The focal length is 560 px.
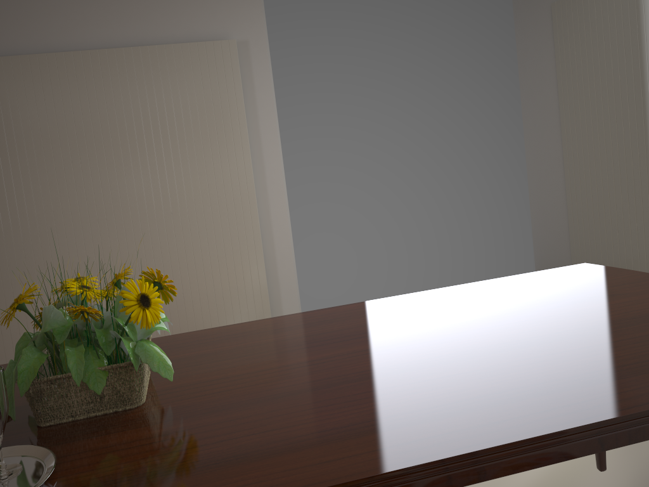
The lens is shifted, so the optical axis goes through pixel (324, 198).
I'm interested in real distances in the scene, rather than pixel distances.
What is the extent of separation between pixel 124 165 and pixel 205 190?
53 cm

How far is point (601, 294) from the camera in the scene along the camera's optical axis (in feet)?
4.13

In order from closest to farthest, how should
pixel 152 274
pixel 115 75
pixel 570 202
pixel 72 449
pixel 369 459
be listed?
pixel 369 459 → pixel 72 449 → pixel 152 274 → pixel 115 75 → pixel 570 202

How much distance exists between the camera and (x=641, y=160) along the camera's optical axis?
10.3ft

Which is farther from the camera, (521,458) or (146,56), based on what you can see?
(146,56)

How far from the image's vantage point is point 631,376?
85 cm

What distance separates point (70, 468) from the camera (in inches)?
30.3

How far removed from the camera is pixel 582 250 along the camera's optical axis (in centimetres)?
374

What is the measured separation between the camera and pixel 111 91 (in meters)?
3.55

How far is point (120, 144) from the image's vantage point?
358 cm

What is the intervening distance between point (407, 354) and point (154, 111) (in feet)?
9.79

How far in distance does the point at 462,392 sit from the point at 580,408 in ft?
0.54

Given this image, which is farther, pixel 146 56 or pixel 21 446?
pixel 146 56

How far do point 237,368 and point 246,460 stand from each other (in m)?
0.33

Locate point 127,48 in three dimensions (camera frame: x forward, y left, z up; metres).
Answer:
(3.56, 1.25, 0.95)

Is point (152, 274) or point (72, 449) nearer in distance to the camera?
point (72, 449)

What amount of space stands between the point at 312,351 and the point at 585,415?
0.52 metres

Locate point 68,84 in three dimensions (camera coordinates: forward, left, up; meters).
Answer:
(3.50, 1.60, 0.71)

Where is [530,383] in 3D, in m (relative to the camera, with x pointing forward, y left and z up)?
(0.86, -0.32, -0.28)

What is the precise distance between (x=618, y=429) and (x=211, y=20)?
352 cm

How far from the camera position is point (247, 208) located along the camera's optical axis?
12.4ft

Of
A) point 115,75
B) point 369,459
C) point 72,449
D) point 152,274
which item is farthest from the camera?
point 115,75

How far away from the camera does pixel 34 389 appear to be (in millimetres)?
894
